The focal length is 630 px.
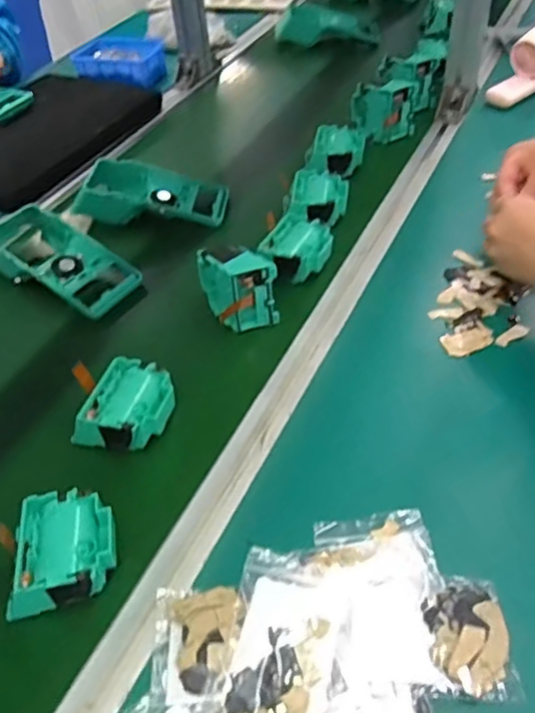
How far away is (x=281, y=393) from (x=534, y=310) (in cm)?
26.7

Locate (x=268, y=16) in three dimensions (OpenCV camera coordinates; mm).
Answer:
(1, -661, 1243)

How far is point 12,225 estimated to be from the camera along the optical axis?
705 millimetres

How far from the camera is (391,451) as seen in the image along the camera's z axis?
0.529 metres

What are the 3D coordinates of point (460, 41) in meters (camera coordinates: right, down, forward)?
(0.265, -0.433, 0.882)

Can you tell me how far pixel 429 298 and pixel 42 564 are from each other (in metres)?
0.438

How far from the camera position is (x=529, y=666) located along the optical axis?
15.43 inches

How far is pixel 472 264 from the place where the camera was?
2.237ft

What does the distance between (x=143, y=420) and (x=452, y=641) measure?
275 mm

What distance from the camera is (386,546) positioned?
17.45 inches

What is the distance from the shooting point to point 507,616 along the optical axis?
1.352 ft

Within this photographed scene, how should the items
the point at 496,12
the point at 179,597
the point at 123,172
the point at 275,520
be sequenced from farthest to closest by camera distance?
1. the point at 496,12
2. the point at 123,172
3. the point at 275,520
4. the point at 179,597

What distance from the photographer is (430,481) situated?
1.653 feet

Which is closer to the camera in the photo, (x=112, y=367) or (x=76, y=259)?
(x=112, y=367)

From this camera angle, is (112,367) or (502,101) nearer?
(112,367)

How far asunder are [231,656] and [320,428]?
0.208 meters

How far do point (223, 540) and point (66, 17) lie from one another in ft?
6.355

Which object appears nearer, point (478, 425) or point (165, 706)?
point (165, 706)

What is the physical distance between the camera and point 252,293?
1.984ft

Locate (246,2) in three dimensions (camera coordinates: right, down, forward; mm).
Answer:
(-43, -736, 1330)

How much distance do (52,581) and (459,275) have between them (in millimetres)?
488

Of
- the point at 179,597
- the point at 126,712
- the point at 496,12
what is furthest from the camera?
the point at 496,12

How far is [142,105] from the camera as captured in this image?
0.997 metres
